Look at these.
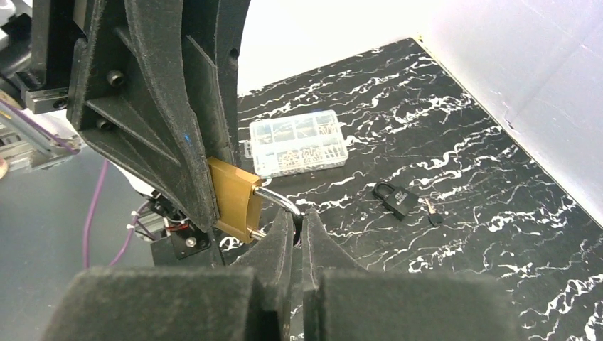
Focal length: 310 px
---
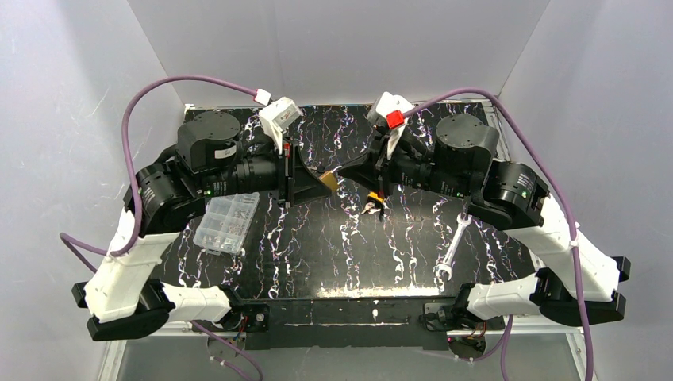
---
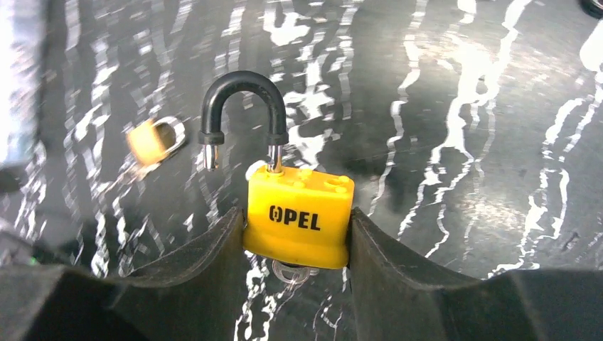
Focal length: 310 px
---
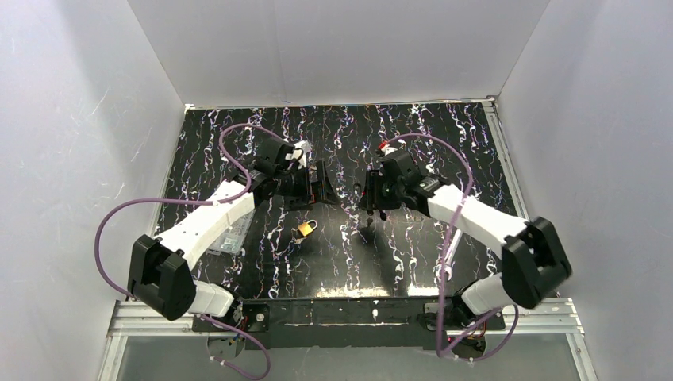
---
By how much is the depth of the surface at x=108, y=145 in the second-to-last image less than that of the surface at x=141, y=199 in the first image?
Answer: 34.4 cm.
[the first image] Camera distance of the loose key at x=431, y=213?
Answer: 62.8 cm.
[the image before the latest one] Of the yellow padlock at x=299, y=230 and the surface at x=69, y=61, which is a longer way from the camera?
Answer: The surface at x=69, y=61.
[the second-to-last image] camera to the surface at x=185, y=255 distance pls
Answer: 8.7 cm.
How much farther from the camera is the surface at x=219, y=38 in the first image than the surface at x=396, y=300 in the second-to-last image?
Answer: 7.1 cm.
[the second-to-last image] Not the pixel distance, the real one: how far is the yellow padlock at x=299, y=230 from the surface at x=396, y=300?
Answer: 6.4 cm.
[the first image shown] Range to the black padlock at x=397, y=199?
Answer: 62.0 cm.
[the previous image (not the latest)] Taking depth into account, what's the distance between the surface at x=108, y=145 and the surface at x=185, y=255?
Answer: 29.2 cm.
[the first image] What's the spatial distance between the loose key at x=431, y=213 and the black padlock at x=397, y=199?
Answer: 8.1 cm.
